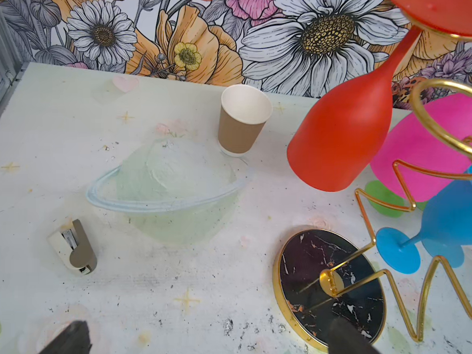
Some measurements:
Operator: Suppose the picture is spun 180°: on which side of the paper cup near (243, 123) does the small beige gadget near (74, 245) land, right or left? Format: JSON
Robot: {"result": "right"}
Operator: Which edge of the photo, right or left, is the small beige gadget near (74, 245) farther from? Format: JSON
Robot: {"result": "right"}
